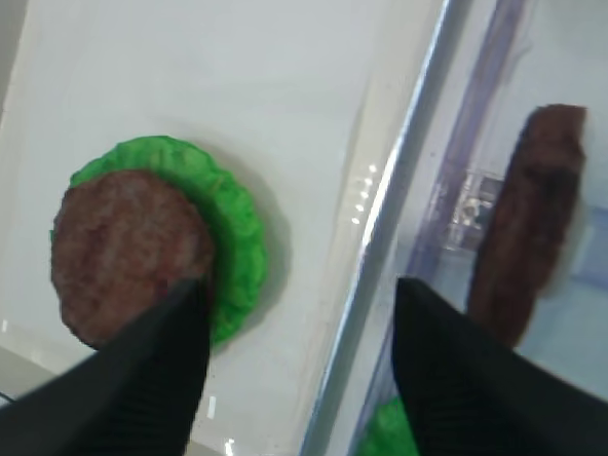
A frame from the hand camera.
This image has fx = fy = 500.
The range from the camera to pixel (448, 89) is 9.1 inches.
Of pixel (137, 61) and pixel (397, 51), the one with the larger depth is pixel (137, 61).
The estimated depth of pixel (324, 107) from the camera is 9.7 inches.
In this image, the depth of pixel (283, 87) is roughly 9.9 inches.
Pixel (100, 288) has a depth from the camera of 9.2 inches.
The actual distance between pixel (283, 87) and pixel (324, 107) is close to 0.9 inches.
